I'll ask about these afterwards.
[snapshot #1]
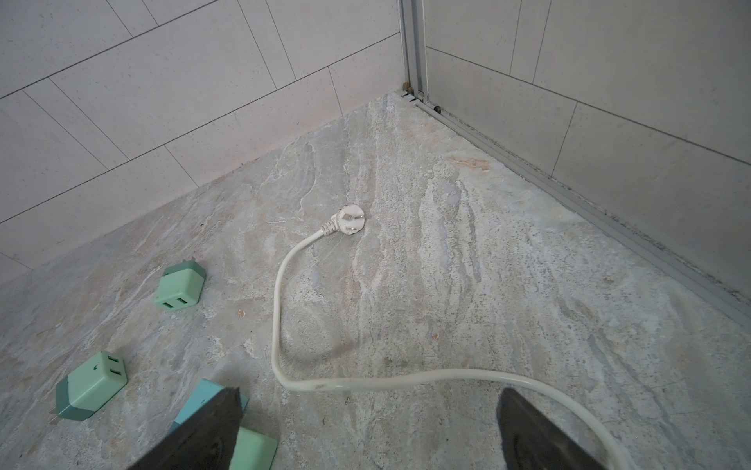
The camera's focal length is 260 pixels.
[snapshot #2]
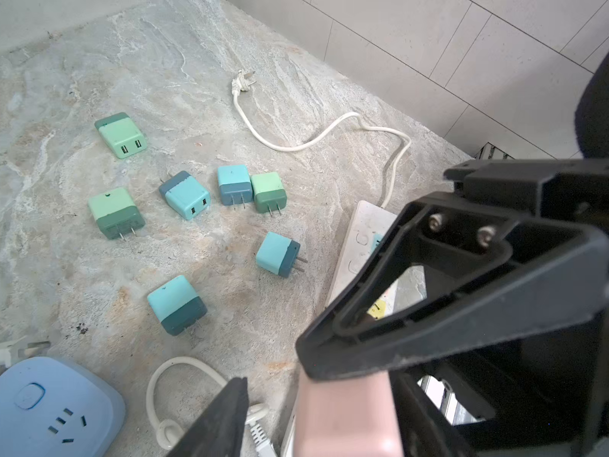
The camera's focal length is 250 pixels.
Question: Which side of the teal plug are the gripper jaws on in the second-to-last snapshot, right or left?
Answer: Right

